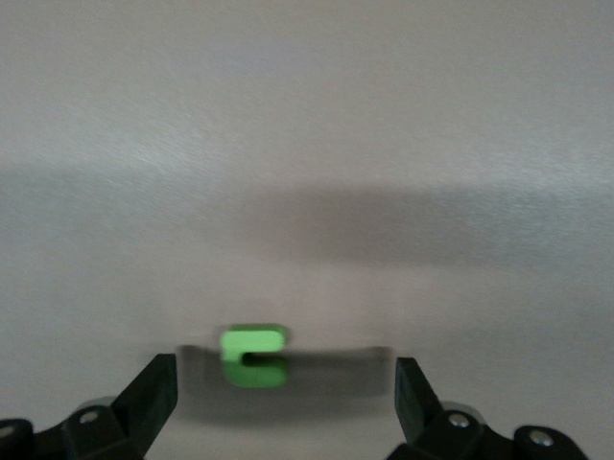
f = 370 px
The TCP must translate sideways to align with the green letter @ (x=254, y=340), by 1 cm to the left.
